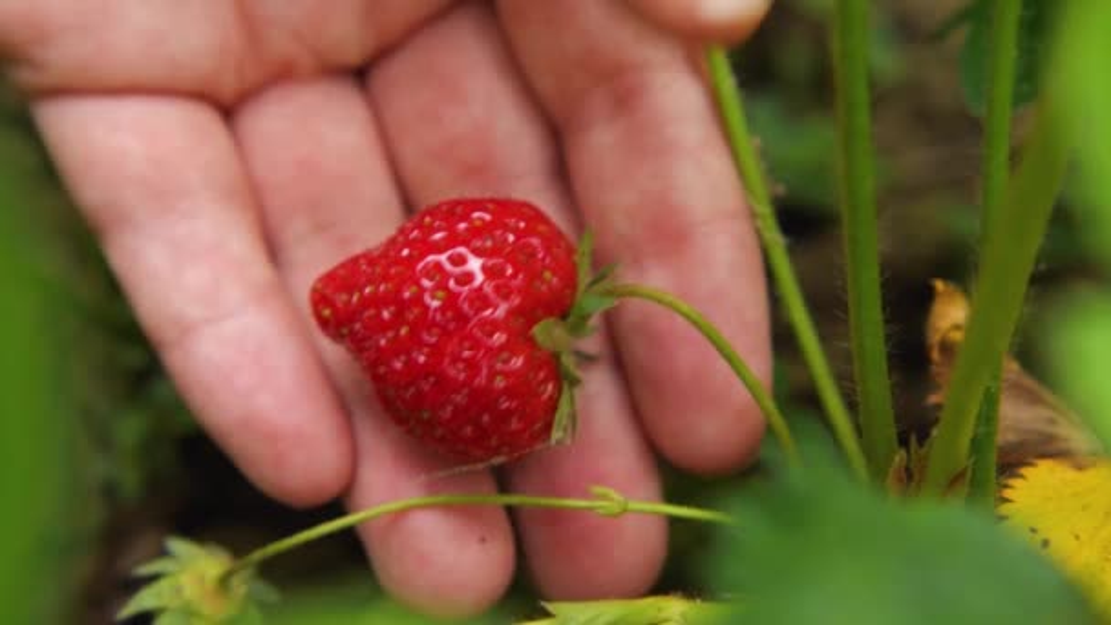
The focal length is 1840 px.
Find the distance between point (187, 366) and the camera. Report lengths in centimeters. Write numbers in words.
twenty-four centimetres
From the viewpoint of this shot, is point (141, 457) under 54 centimetres away?
yes
What's the z-distance of the strawberry stem at pixel (439, 501) from the camera in centimeters? Write numbers in words.
twenty-two centimetres
How far is the green strawberry calyx at pixel (574, 331) from where the picture was taken in centimeters? Write numbers in words.
twenty-two centimetres
In this photo, does the ripe red strawberry at pixel (459, 324) lie less than 34 centimetres from the point the shot was taken from?
yes
What is the distance between the camera and point (75, 158) in centimeters? Write numbers in words.
twenty-five centimetres
